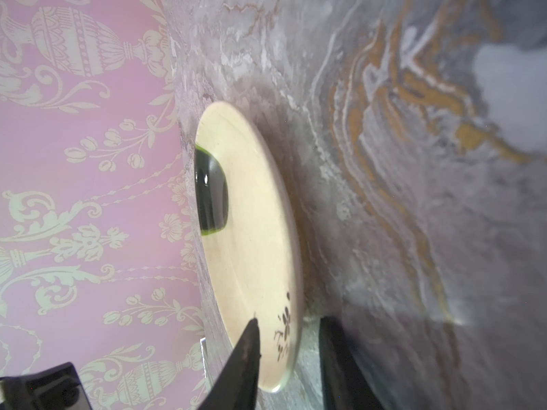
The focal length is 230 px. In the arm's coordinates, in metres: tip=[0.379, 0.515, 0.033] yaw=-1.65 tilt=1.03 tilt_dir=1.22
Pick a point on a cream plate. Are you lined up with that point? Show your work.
Cream plate: at (250, 231)
Where the gripper would land if lowered vertically: (316, 319)
Gap right in the picture ≈ -0.061 m
Gap up in the picture ≈ 0.020 m
Picture right, in the arm's axes = (cos(yaw), sin(yaw)) = (cos(-1.65), sin(-1.65)) = (-0.079, -0.997)
Picture up, in the arm's axes = (-sin(yaw), cos(yaw)) = (0.997, -0.079)
Move = gap right × picture right + gap up × picture up = -0.061 × (-0.079, -0.997) + 0.020 × (0.997, -0.079) = (0.025, 0.059) m
Target = tip + move = (0.379, 0.515) + (0.025, 0.059) = (0.404, 0.574) m
Length of the move = √(0.025² + 0.059²) = 0.064 m
Lined up (within 0.02 m)? 0.064 ≥ 0.02, so no
